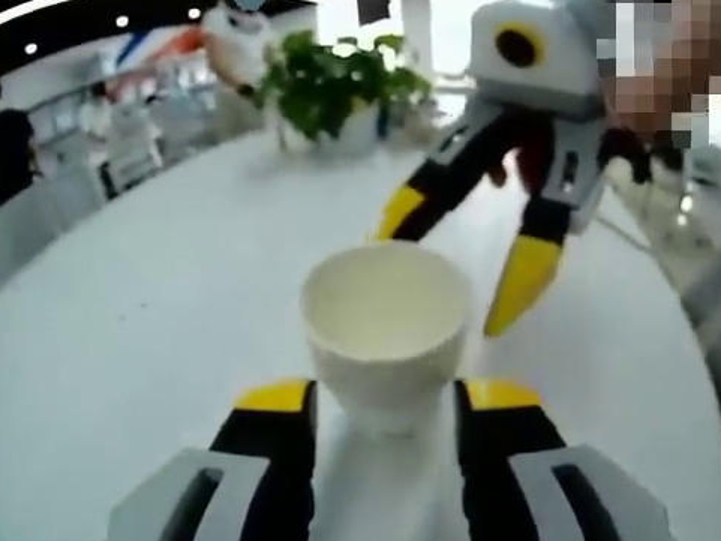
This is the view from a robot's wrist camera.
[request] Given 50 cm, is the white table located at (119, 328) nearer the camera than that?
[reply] Yes
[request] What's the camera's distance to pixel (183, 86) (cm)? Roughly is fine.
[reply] Approximately 357 cm
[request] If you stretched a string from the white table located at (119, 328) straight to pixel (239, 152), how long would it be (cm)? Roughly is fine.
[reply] Approximately 73 cm
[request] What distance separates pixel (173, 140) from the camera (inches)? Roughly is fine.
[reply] Approximately 84 in
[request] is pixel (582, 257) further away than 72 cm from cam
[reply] No
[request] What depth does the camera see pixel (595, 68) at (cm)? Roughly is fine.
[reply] Approximately 10 cm
